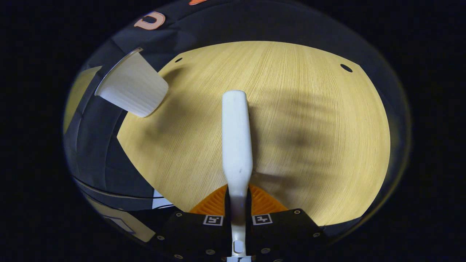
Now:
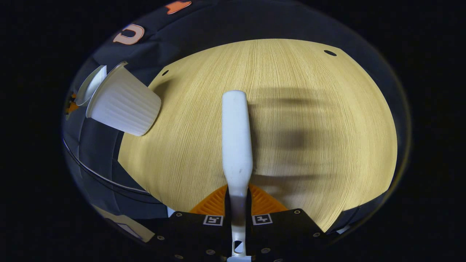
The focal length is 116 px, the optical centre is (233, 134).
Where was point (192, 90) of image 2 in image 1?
[199, 83]
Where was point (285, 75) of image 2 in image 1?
[290, 84]
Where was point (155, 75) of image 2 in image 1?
[168, 60]
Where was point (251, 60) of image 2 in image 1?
[262, 63]
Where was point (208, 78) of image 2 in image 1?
[216, 73]
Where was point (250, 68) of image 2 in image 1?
[258, 70]
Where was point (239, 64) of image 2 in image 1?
[249, 65]
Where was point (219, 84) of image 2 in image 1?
[225, 82]
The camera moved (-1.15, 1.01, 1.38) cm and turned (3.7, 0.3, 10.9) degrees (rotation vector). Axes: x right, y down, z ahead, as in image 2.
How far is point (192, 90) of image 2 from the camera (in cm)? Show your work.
Match in image 1: (199, 83)
Lens distortion: too large to triangulate
Estimated depth ≈ 24.0 cm
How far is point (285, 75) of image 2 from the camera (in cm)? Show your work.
Match in image 1: (290, 84)
Lens distortion: too large to triangulate
Estimated depth ≈ 17.5 cm
